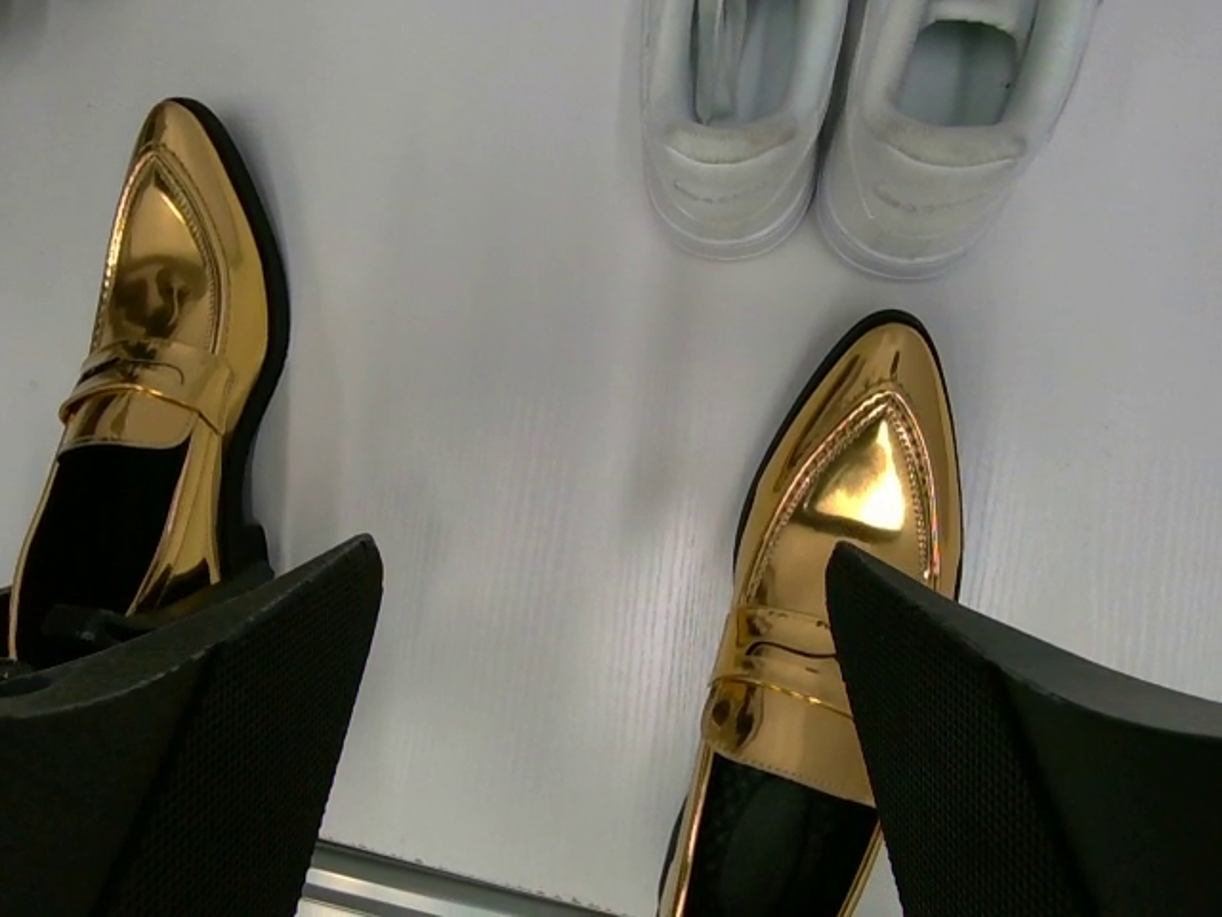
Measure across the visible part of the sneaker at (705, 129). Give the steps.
Real size ≈ 6.0 cm
Opposite edges: (644, 129), (820, 129)
Size in pixels = 820 − 644 = 176 px
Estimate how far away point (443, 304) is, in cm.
37.0
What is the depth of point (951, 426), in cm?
29.9
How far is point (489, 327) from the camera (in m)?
0.366
